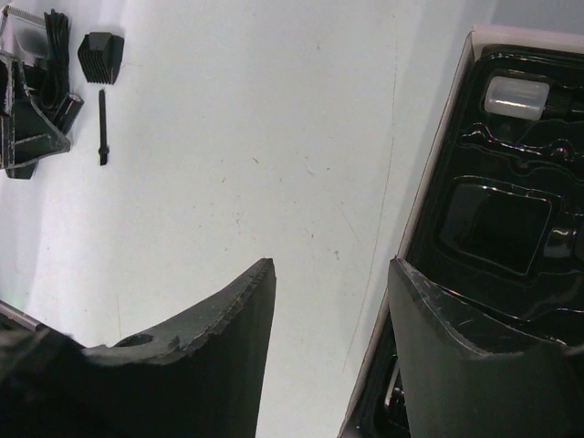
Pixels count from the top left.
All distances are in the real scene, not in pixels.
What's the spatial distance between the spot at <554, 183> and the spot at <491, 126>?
46 mm

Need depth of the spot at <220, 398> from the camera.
79 mm

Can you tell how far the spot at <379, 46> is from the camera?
295 mm

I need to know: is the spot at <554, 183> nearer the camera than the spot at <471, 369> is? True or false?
false

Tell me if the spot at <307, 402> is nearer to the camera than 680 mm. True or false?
true

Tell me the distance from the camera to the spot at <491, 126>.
210 mm

